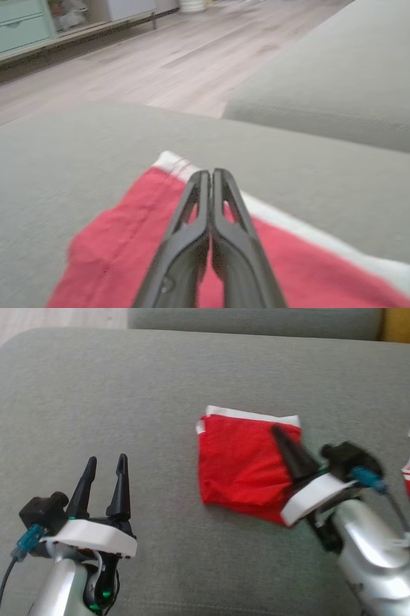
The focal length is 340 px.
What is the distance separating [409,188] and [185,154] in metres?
0.21

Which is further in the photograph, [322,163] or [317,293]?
[322,163]

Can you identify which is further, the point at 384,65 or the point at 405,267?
the point at 384,65

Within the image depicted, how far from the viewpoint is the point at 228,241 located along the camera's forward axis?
0.08 m

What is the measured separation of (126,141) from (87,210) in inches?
5.15

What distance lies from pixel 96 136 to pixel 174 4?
11.299ft

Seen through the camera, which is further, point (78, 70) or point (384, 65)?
point (78, 70)

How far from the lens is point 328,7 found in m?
2.98

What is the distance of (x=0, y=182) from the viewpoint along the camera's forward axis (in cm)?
35.9

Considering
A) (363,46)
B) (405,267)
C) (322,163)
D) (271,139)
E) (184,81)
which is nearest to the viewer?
(405,267)

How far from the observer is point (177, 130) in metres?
0.42

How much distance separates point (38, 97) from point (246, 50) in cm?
119.2

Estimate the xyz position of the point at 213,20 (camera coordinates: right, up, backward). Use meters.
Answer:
(0.073, 1.173, -2.987)

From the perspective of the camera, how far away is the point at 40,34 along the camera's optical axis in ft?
6.96

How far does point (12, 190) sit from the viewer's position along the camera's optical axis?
13.48 inches

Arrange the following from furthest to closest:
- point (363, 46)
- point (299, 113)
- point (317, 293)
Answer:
point (363, 46), point (299, 113), point (317, 293)

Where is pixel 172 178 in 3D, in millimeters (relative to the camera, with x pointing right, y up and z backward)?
(-19, -14, -197)

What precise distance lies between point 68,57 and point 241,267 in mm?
2649

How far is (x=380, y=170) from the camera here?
30.3 centimetres

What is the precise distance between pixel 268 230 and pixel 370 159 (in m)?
0.19

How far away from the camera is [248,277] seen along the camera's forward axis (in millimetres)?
68

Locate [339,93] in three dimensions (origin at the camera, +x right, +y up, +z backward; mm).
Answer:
(207, 93, -521)

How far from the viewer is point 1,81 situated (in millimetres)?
2072
